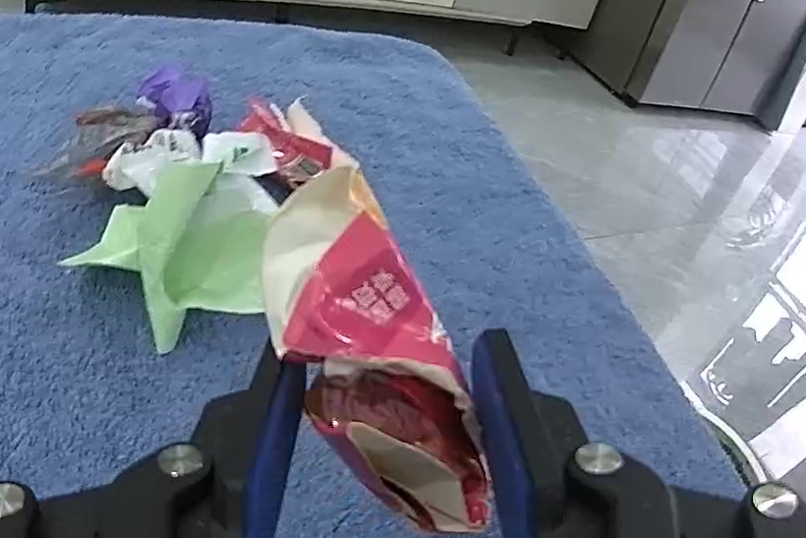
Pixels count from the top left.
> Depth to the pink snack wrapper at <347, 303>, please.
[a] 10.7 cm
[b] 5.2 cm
a
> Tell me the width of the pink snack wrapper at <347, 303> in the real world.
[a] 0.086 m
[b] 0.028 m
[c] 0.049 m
b
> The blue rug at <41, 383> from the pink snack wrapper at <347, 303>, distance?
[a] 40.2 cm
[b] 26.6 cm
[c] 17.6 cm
c
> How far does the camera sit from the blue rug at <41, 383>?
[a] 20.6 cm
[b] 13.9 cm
a
